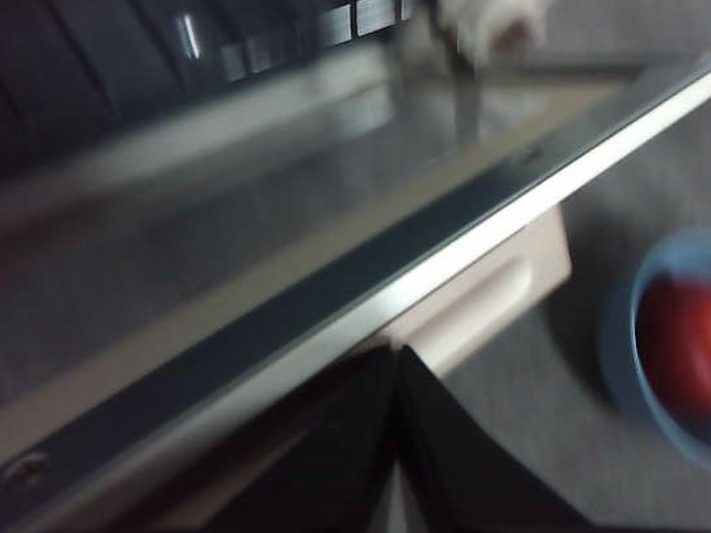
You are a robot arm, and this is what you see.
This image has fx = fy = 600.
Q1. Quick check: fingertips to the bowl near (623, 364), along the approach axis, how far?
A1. 16.4 centimeters

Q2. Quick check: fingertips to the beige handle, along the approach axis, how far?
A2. 2.8 centimeters

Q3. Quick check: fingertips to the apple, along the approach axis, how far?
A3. 15.6 centimeters

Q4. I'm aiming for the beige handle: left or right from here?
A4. Right

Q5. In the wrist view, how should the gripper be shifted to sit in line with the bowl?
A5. 11.9 centimeters right, 11.2 centimeters down

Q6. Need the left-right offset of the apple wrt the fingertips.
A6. 15.3 centimeters right

